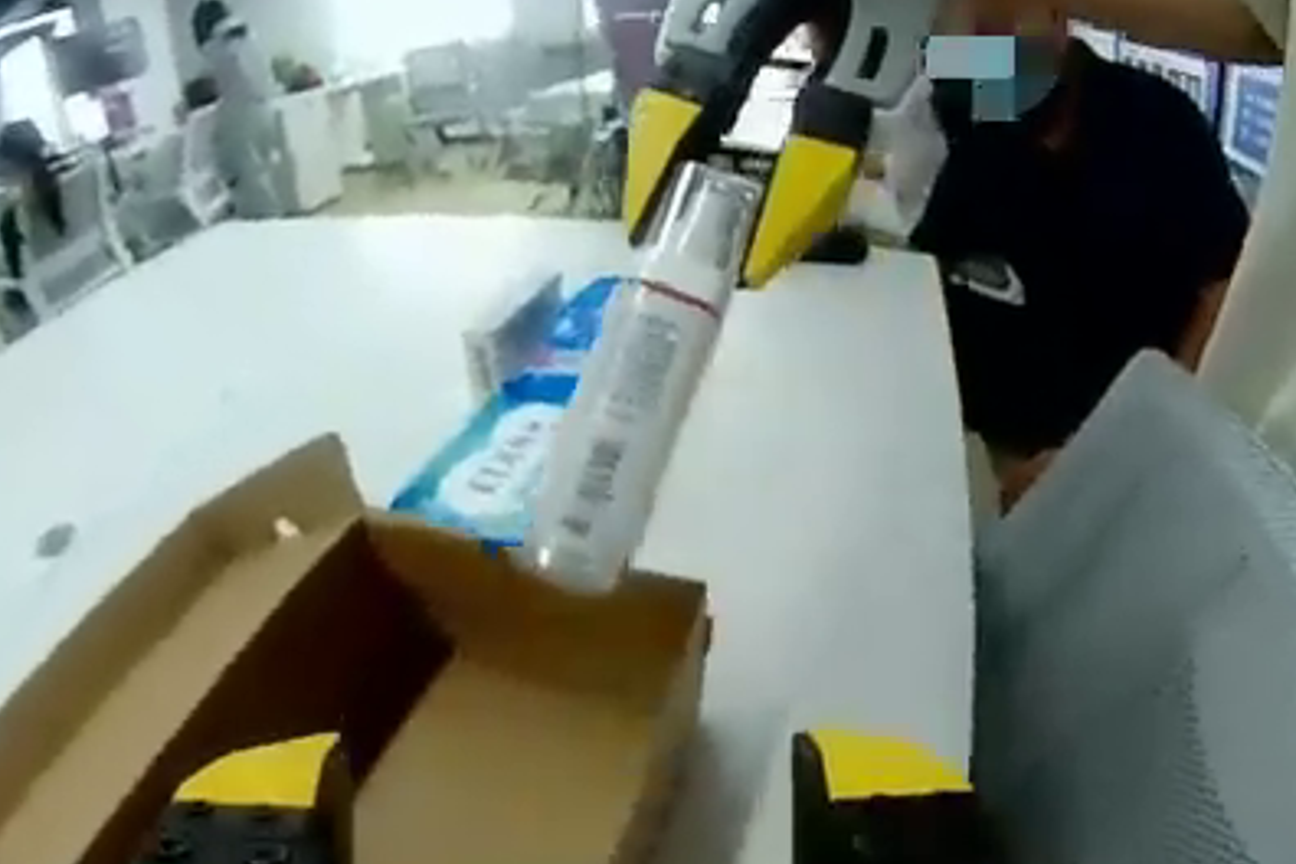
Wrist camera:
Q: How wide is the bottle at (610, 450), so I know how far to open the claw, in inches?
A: 1.1in, roughly.
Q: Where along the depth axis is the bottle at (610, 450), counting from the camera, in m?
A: It's 0.172m away.
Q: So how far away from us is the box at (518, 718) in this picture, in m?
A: The camera is 0.297m from the box at (518, 718).
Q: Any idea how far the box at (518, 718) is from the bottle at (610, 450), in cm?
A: The distance is about 18.0cm.
